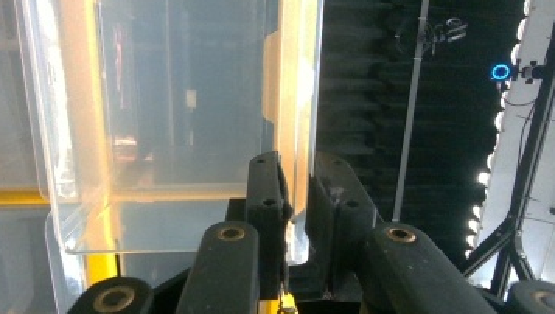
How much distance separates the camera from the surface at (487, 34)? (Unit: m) 2.28 meters
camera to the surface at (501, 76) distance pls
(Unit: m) 1.44 meters
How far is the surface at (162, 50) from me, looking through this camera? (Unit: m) 0.16 meters
